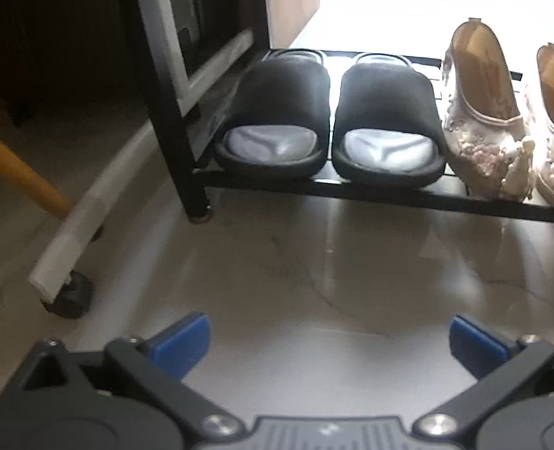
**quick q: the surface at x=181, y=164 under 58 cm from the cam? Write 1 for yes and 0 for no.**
1

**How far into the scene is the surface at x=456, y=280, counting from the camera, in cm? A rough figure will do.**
29 cm

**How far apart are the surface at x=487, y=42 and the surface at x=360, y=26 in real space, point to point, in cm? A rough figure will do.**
51 cm

